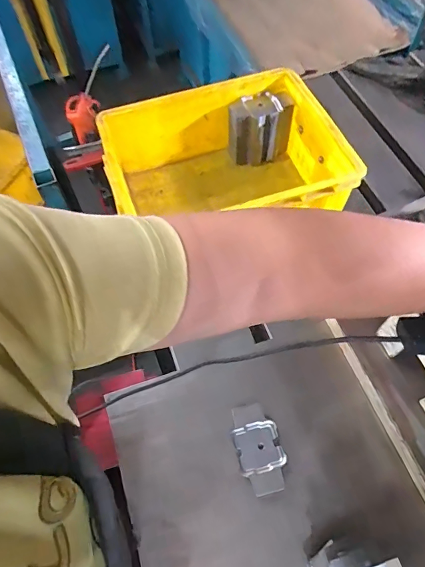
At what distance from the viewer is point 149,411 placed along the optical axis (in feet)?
1.715

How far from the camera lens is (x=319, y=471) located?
18.62 inches

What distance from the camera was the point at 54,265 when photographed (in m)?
0.214

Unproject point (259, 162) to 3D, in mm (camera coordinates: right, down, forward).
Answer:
(86, -223, 741)

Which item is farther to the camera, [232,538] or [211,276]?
[232,538]

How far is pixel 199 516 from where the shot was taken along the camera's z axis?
0.459m

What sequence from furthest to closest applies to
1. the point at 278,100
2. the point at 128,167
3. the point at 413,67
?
the point at 413,67 → the point at 128,167 → the point at 278,100

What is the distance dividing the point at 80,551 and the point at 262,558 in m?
0.290

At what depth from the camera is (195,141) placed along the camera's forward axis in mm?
740

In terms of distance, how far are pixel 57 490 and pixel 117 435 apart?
12.04 inches

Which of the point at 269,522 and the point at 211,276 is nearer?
the point at 211,276

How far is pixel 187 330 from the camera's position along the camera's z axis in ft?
0.859

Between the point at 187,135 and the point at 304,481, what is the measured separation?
59.3 cm

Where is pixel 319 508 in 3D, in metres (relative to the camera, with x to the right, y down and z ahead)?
(0.126, 0.266, 0.453)

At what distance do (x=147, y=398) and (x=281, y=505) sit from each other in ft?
0.705

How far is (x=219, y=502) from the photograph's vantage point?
18.26 inches

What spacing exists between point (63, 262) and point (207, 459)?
1.204ft

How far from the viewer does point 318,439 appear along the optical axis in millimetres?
486

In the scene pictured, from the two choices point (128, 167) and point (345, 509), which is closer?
point (345, 509)

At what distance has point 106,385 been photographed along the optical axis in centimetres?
54.4

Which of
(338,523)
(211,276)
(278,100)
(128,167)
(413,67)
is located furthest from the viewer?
(413,67)

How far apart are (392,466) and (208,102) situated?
619 mm

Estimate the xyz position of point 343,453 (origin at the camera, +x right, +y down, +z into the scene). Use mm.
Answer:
(161, 209, 475)
